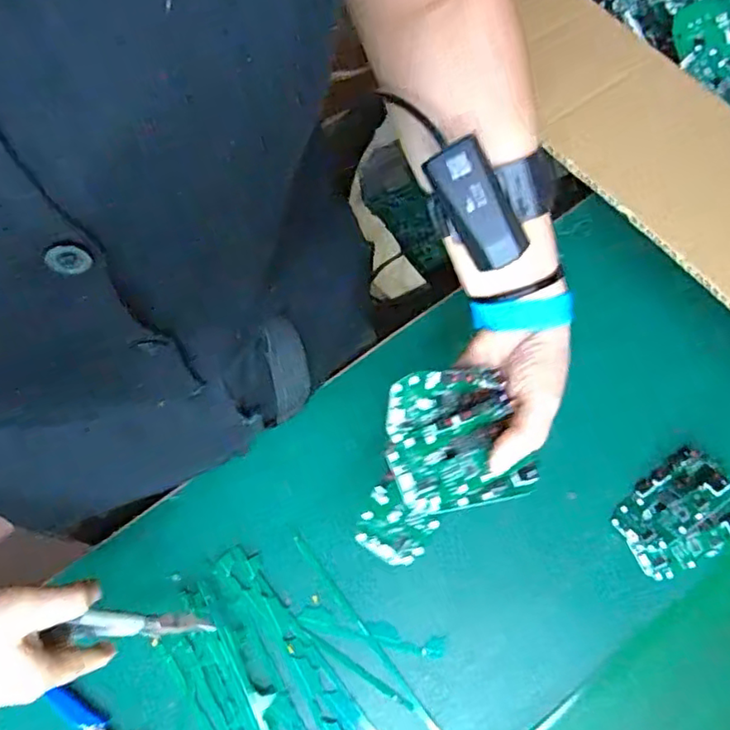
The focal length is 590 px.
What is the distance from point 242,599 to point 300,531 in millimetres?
65

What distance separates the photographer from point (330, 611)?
44.3 cm

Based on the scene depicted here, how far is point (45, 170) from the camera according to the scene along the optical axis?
0.510 feet

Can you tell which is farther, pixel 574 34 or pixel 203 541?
pixel 574 34

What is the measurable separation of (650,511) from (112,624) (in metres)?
0.39

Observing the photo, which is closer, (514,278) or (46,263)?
(46,263)

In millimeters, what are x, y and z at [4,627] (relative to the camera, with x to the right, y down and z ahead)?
(-190, 139, 311)

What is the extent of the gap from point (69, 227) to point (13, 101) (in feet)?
0.11

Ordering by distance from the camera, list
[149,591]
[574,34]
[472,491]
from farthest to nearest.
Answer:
[574,34]
[149,591]
[472,491]

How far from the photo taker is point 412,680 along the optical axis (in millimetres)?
427

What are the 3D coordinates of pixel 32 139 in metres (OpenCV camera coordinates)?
(-0.082, -0.056, 0.150)

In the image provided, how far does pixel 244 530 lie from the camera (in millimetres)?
462

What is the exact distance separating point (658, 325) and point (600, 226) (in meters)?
0.11

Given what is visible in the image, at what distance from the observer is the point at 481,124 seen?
338 millimetres

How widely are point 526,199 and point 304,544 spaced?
297 mm

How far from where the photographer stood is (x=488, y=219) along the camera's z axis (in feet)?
1.04

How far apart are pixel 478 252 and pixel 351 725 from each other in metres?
0.34

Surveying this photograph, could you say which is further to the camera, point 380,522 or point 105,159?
point 380,522

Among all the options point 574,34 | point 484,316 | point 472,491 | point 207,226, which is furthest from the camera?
point 574,34

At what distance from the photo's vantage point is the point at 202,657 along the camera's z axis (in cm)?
43.3

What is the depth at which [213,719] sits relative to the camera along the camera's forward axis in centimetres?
42.1

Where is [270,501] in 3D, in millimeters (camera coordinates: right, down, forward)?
(-75, 109, 470)

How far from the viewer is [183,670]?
0.43 meters
